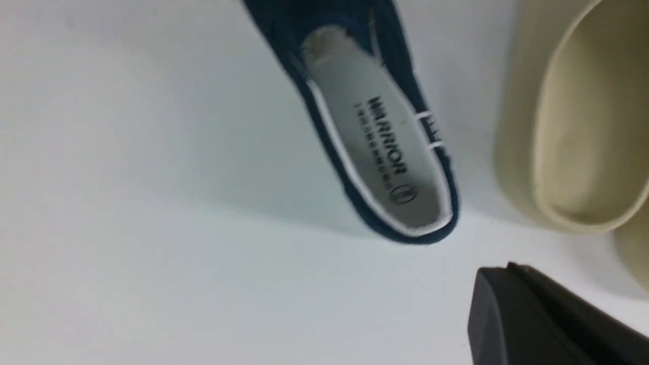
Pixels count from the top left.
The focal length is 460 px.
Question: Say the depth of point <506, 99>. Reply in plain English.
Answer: The image puts point <506, 99> at a depth of 11.5 in.

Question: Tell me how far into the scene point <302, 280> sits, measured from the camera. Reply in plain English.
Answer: The distance from the camera to point <302, 280> is 11.5 in.

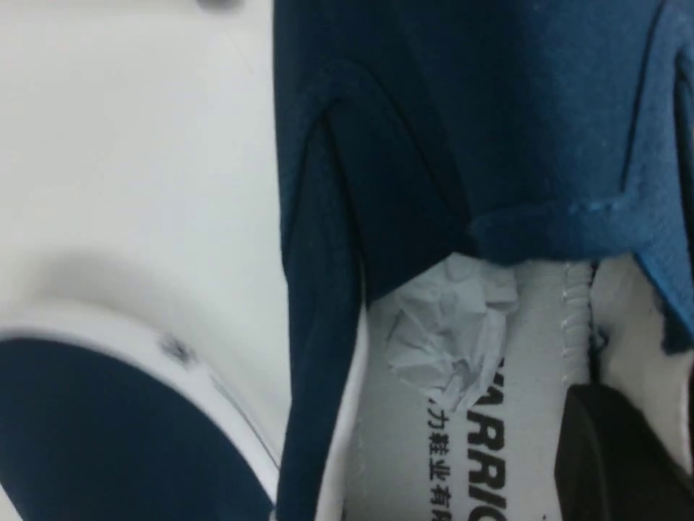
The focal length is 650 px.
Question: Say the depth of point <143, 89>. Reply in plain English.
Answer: The image puts point <143, 89> at a depth of 12.4 in.

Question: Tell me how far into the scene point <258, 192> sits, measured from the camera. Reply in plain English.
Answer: The distance from the camera to point <258, 192> is 11.9 in.

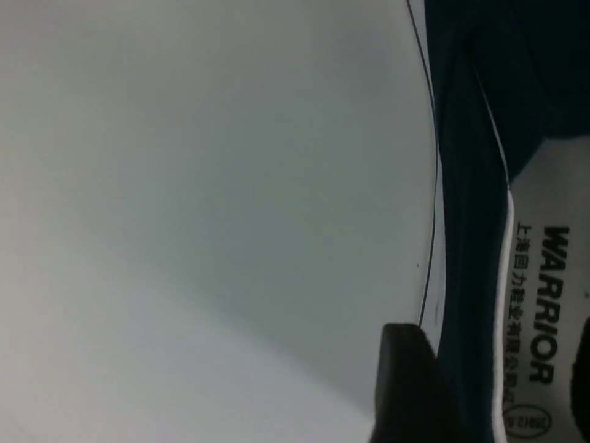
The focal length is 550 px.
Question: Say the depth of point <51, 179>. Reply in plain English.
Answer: The image puts point <51, 179> at a depth of 7.4 in.

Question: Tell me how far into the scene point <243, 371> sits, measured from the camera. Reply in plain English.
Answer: The distance from the camera to point <243, 371> is 7.9 in.

